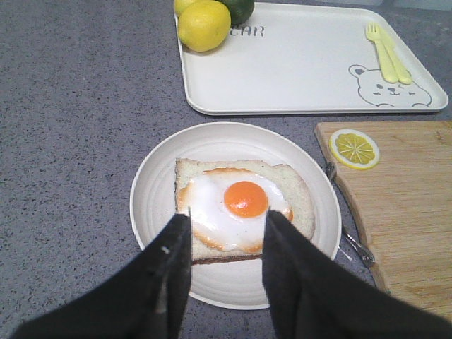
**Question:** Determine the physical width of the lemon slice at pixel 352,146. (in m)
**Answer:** 0.058

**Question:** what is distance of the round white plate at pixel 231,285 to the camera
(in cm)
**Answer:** 29.9

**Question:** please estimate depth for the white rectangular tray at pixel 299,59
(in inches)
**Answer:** 21.0

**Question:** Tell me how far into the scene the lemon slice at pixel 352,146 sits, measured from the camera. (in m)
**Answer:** 0.403

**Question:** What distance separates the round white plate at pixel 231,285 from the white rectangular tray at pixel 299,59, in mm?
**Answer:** 364

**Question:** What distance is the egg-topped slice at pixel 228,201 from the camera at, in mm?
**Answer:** 323

